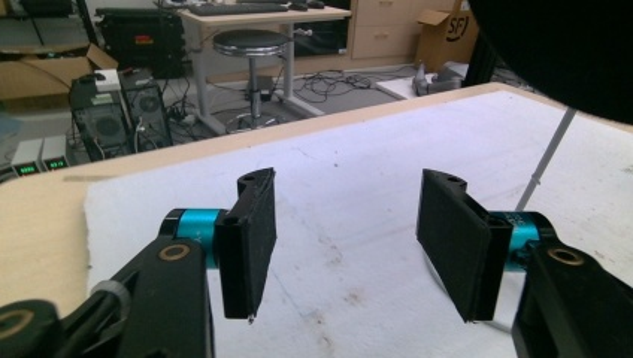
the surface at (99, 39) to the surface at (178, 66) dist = 0.5 m
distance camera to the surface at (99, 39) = 2.3 m
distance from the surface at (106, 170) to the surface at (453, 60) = 3.1 m
